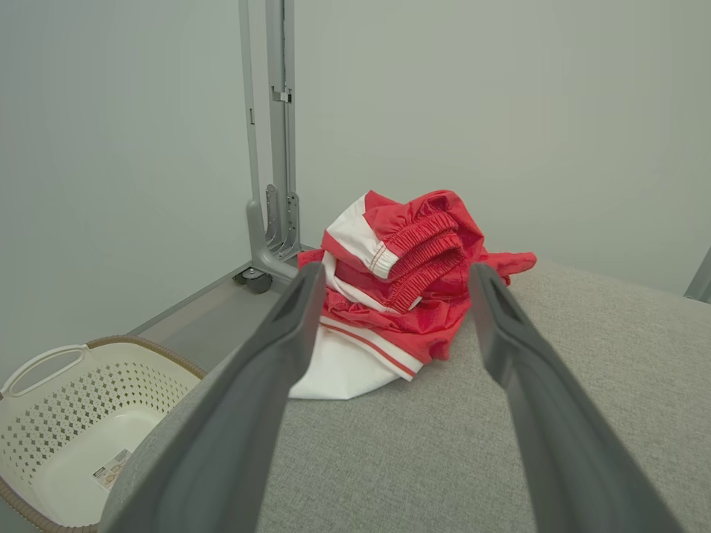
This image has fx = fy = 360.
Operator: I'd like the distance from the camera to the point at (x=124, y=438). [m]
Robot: 0.643 m
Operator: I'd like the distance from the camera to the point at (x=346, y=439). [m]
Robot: 0.263 m
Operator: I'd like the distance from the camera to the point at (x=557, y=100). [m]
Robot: 0.643 m
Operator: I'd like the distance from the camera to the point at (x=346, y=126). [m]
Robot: 0.868 m
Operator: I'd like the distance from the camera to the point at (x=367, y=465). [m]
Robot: 0.248 m
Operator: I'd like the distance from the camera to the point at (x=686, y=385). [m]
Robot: 0.292 m
